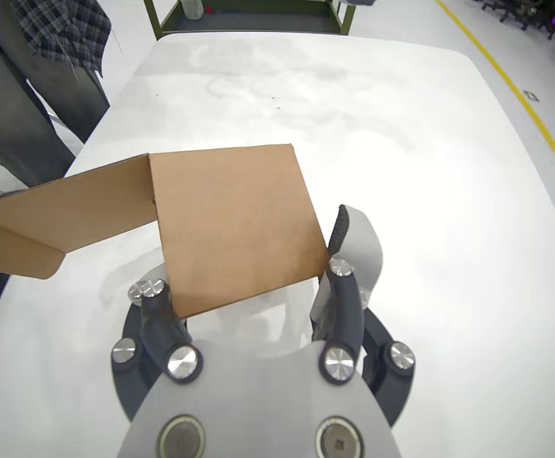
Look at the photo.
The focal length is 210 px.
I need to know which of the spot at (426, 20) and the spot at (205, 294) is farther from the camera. the spot at (426, 20)
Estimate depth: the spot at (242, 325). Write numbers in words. one hundred sixty-eight millimetres
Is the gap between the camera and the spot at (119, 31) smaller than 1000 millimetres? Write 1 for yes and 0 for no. 0
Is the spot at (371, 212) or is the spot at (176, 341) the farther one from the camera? the spot at (371, 212)
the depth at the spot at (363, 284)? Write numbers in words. eighty-nine millimetres
